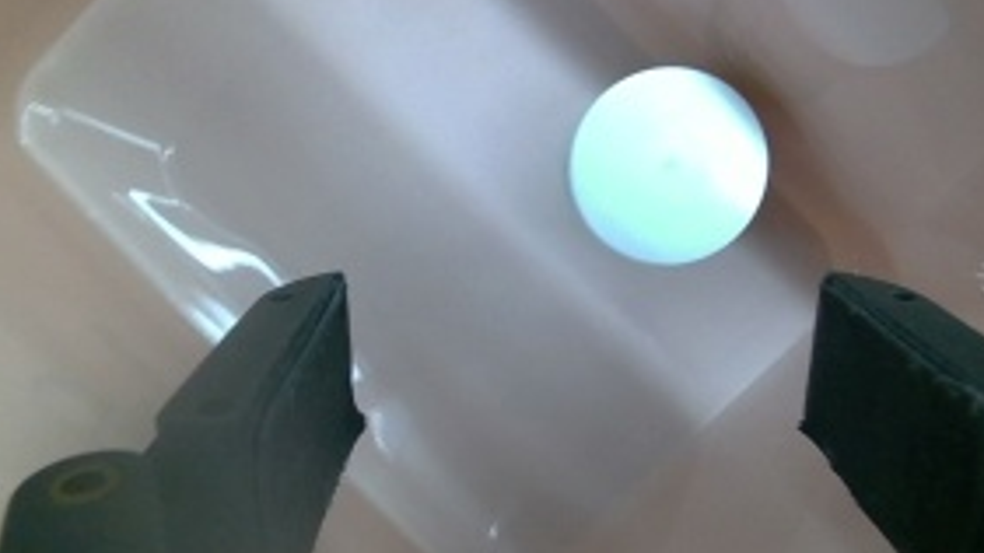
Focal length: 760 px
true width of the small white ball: 4.0 centimeters
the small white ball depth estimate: 15.4 centimeters
